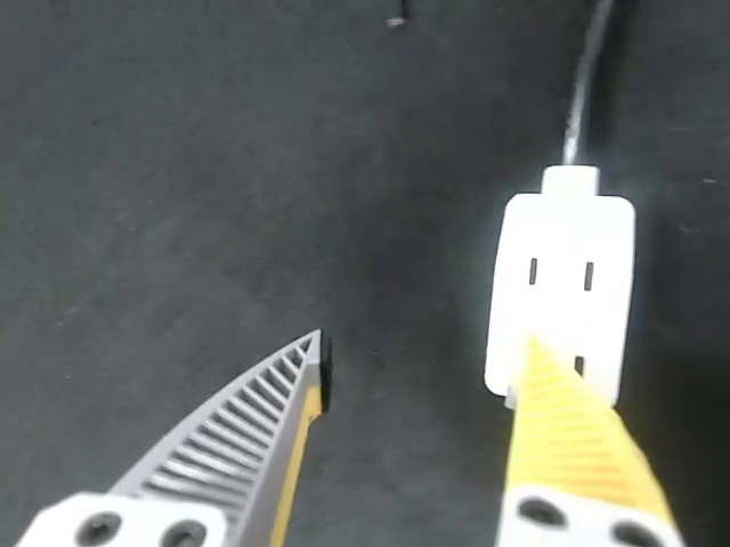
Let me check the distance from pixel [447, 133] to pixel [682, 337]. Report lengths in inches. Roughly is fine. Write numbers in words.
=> four inches
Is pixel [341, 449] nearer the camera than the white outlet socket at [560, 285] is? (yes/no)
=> no
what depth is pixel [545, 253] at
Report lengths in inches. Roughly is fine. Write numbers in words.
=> five inches
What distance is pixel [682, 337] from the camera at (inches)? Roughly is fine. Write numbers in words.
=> six inches
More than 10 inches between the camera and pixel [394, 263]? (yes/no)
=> no
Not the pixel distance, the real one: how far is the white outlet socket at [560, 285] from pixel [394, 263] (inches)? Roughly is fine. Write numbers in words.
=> two inches
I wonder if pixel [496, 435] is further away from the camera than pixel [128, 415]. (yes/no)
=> no
